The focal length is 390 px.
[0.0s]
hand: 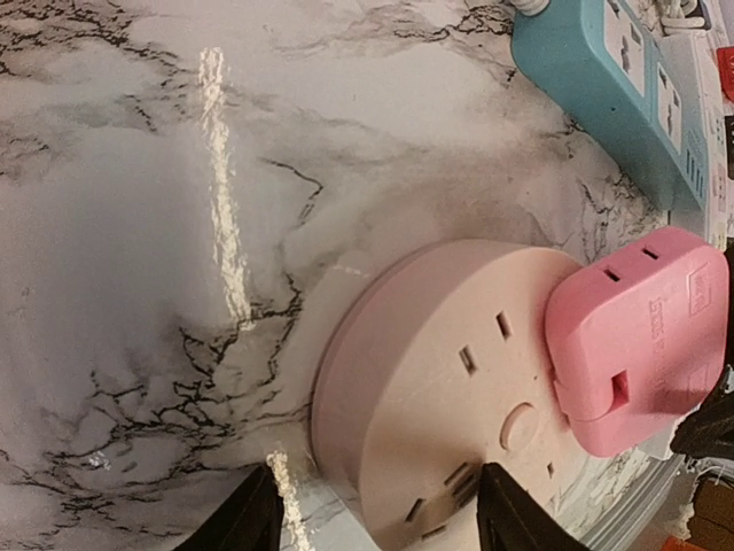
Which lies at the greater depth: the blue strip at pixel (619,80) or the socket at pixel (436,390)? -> the blue strip
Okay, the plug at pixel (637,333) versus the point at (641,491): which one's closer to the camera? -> the plug at pixel (637,333)
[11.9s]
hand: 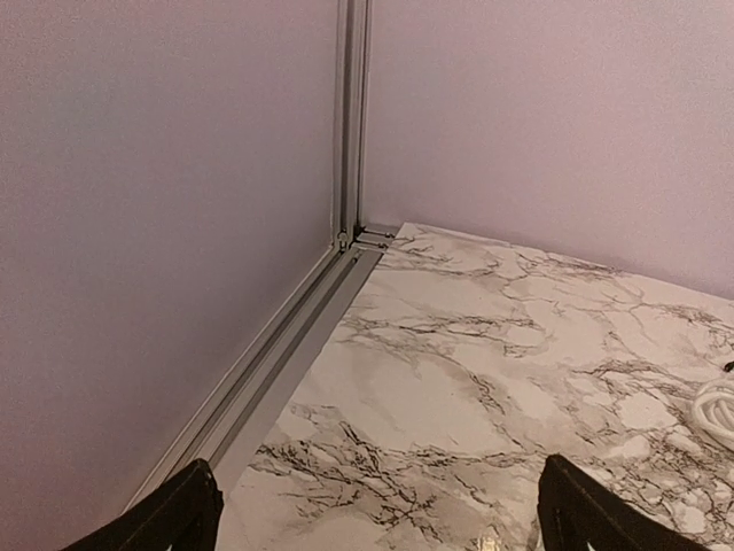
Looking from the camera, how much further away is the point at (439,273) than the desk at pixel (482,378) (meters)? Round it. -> approx. 0.12 m
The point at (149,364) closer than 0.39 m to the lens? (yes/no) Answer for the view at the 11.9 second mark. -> yes
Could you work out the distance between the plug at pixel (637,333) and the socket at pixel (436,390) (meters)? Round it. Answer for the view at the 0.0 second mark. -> approx. 0.05 m
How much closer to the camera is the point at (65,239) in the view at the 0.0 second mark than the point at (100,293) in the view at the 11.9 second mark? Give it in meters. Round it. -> 0.11 m
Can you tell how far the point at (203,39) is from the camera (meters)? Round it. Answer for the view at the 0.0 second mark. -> approx. 0.07 m
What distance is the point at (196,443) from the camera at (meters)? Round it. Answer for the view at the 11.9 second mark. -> approx. 0.23 m
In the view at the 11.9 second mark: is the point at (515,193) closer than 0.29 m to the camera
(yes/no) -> no
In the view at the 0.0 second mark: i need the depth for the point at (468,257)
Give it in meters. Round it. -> approx. 0.09 m
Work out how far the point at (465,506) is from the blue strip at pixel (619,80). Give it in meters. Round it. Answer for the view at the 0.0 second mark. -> approx. 0.14 m
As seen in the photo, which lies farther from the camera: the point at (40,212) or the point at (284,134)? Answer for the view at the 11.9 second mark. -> the point at (284,134)
